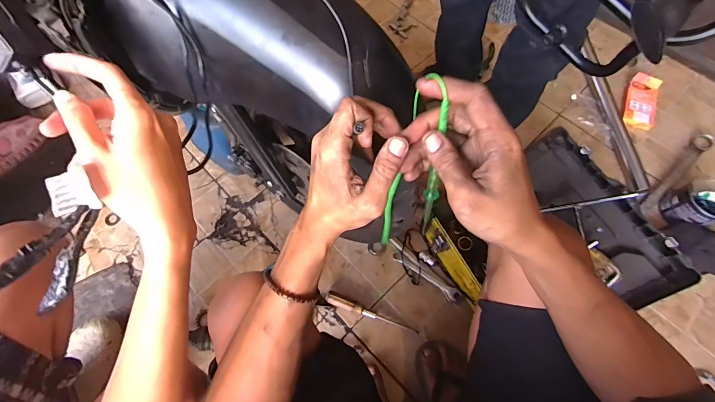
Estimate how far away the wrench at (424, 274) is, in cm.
81.3
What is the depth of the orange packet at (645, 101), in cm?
96.8
